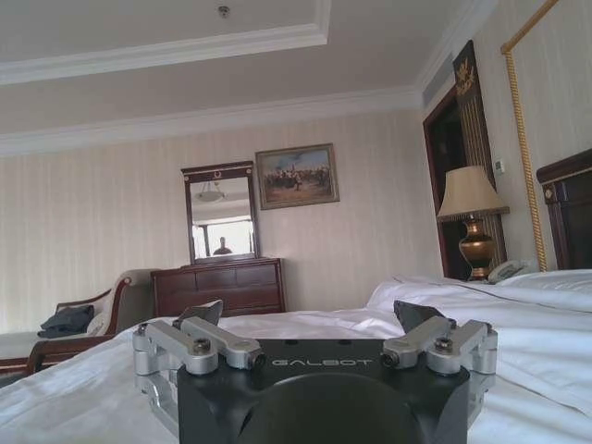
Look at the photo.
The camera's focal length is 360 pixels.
The depth at the surface at column 161, row 181 is 12.3 feet.
The surface at column 131, row 204 is at a depth of 12.3 feet.
The surface at column 436, row 141 lies at roughly 11.5 feet from the camera.
Along the camera's viewing axis, the surface at column 46, row 301 is 12.1 feet out.
